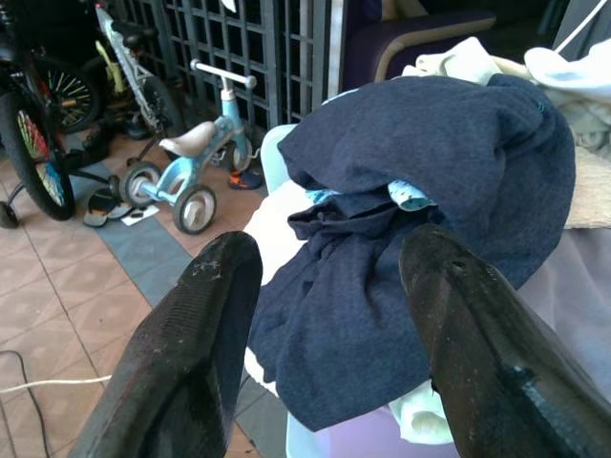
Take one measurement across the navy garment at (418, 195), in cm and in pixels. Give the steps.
Real span ≈ 26.0 cm
Edge pixels: (256, 355), (532, 85)
Span in pixels = √((532 - 256)² + (355 - 85)²) = 386 px
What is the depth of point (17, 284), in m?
1.113
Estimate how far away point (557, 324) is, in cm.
21.5
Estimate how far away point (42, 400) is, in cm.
89.9
